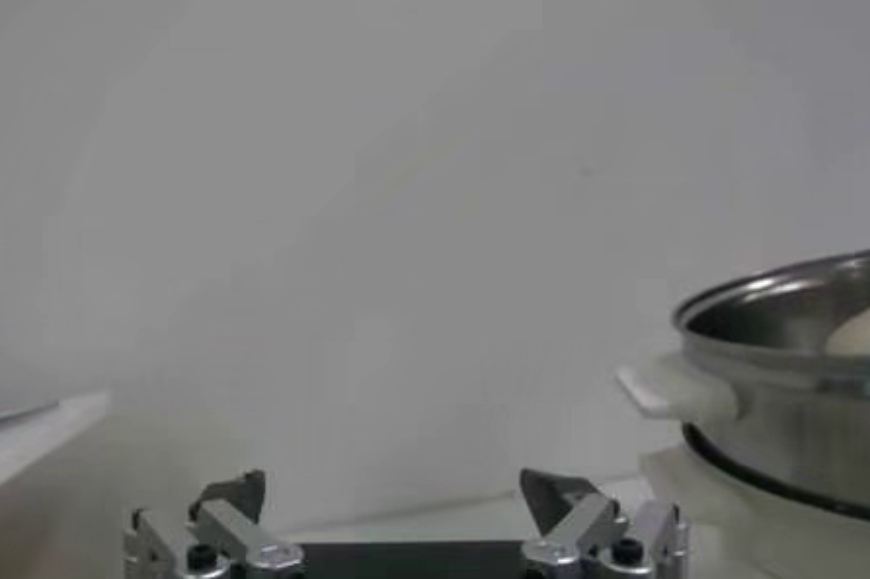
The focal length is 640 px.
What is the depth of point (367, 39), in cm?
63.0
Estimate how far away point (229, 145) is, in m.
0.657
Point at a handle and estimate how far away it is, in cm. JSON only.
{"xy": [673, 390], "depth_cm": 34.0}
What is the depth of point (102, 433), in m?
0.722
